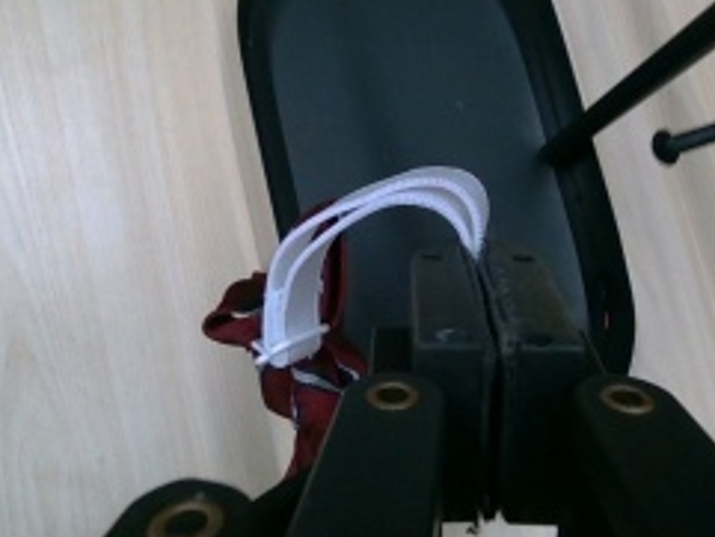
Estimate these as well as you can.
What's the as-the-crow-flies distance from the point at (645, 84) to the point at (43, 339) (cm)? 27.8 cm
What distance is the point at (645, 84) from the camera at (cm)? 22.1 cm
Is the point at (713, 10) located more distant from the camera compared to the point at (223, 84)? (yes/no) no
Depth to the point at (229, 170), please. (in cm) 32.1 cm
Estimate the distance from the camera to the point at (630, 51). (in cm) 34.3 cm
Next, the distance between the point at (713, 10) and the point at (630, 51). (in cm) 18.1 cm
